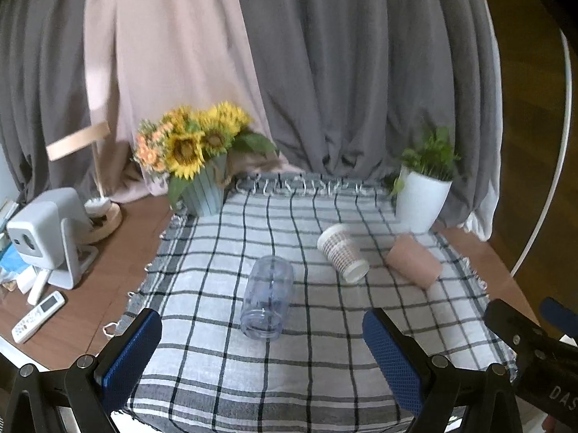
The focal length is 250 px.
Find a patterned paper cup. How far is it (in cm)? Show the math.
Pixel: (336, 244)
Opposite edges: (326, 229), (364, 275)
Size in the image = sqrt((364 - 326)^2 + (275 - 229)^2) = 60 px
Physical size ≈ 10.8 cm
Depth = focal length * physical size / size in the image = 250 * 10.8 / 60 = 45.0 cm
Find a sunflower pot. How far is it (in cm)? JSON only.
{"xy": [204, 198], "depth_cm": 57.1}
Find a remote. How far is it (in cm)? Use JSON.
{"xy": [56, 301], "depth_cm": 35.9}
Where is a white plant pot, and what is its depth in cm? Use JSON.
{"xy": [422, 196], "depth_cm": 46.6}
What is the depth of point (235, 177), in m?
0.688
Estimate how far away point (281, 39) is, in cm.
42.8
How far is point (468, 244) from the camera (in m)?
0.493
